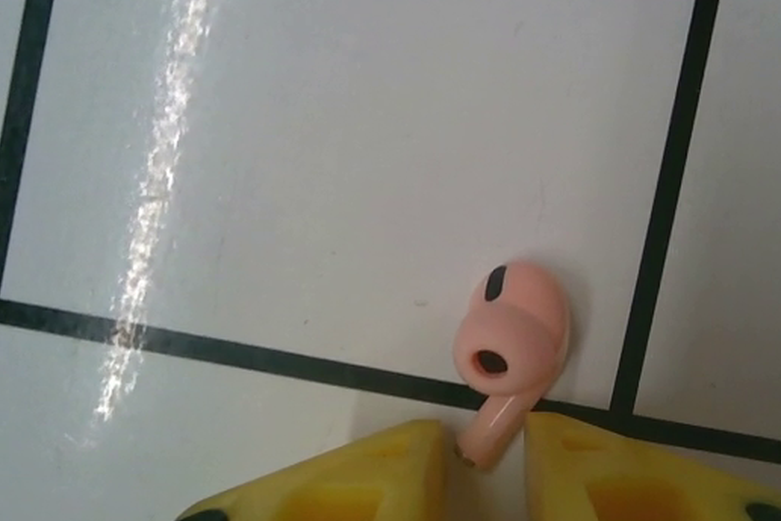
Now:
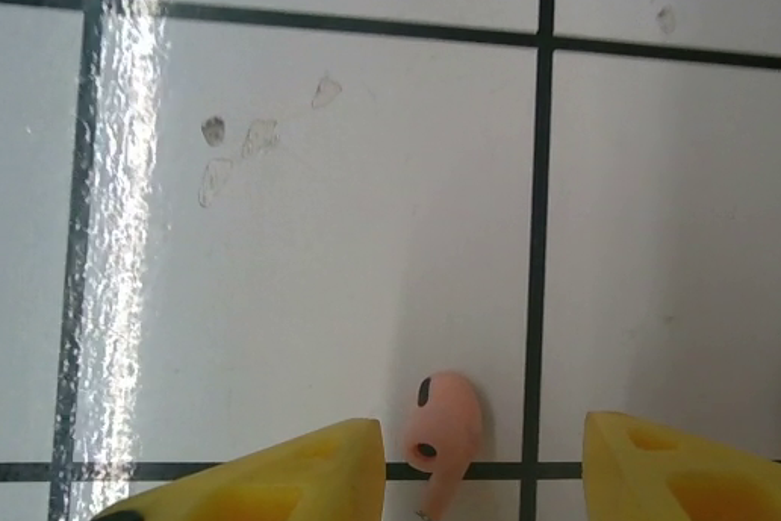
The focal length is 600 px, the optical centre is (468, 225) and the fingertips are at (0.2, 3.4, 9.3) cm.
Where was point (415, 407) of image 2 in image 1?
[481, 300]
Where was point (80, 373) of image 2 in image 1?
[28, 183]
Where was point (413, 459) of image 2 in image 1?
[473, 374]
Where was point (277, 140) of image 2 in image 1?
out of view
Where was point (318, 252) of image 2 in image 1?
[373, 64]
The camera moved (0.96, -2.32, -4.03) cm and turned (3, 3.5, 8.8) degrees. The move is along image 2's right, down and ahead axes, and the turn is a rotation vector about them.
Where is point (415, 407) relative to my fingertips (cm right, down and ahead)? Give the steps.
Match in image 1: (481, 300)
Lens distortion: small
Corrected for the turn = (481, 300) rotated by (-3, -3.5, -8.8) degrees = (458, 332)
Disparity in y = 332 - 407 = -75 px
Pixels from centre = 332 - 225 = 107 px
Depth = (focal length * move down - pixels from centre * move ahead) / disparity = (600 * (-2.32) - 107 * (-4.03)) / (-75) = (-1392 - (-431.21)) / (-75) = -960.79 / (-75) = 12.8 cm
Right of the camera = (x - centre x) * depth / focal length = (415 - 468) * 12.8 / 600 = -1.1 cm
Down from the camera = (y - centre y) * depth / focal length = (407 - 225) * 12.8 / 600 = 3.9 cm
From the fingertips = (right, down, depth) - fingertips = (-1.1, 3.9, 12.8) - (0.2, 3.4, 9.3) = (-1.3, 0.5, 3.5) cm
Between the fingers? no
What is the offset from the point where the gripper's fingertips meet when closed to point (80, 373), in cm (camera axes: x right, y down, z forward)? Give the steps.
Match in image 1: (28, 183)
Lens distortion: small
Corrected for the turn = (28, 183) rotated by (-3, -3.5, -8.8) degrees = (-30, 287)
Disparity in x = -30 - 80 = -110 px
Pixels from centre = -30 - 468 = -498 px
Depth = (focal length * move right - pixels from centre * move ahead) / disparity = (600 * 0.96 - (-498) * (-4.03)) / (-110) = (576 - 2006.94) / (-110) = -1430.94 / (-110) = 13.0 cm
Right of the camera = (x - centre x) * depth / focal length = (80 - 468) * 13.0 / 600 = -8.4 cm
Down from the camera = (y - centre y) * depth / focal length = (373 - 225) * 13.0 / 600 = 3.2 cm
From the fingertips = (right, down, depth) - fingertips = (-8.4, 3.2, 13.0) - (0.2, 3.4, 9.3) = (-8.6, -0.2, 3.7) cm
Between the fingers? no
